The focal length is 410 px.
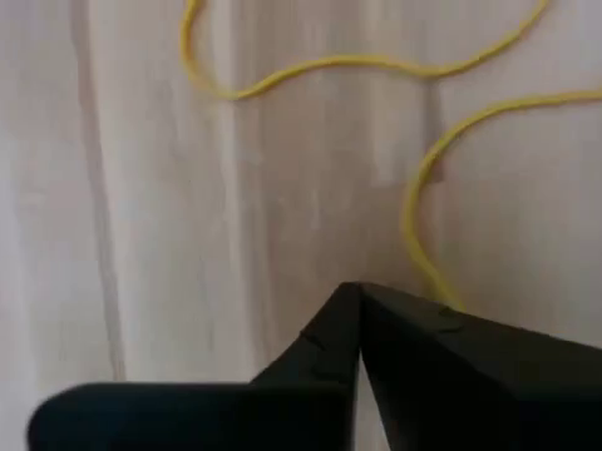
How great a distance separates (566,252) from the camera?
0.082 metres

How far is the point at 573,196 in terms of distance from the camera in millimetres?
80

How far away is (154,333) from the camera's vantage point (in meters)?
0.118

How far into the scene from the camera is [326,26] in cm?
9.5

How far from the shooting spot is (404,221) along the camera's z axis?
9.3cm

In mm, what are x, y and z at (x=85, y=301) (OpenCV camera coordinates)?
(-65, 23, 126)

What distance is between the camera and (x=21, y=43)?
0.125 meters

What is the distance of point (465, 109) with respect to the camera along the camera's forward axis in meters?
0.087

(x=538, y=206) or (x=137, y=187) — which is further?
(x=137, y=187)

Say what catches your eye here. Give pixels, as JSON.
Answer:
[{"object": "yellow rubber band", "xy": [429, 160]}]

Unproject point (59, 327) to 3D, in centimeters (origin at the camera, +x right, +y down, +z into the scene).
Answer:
(-7.6, 3.2, 13.1)

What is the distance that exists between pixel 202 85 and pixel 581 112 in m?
0.088

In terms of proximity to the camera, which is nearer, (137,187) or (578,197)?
(578,197)

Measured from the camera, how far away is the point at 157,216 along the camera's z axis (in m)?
0.116

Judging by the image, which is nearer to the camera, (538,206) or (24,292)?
(538,206)

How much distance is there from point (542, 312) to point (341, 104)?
0.212 ft

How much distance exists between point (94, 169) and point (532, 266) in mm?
119

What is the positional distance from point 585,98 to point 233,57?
8.0cm
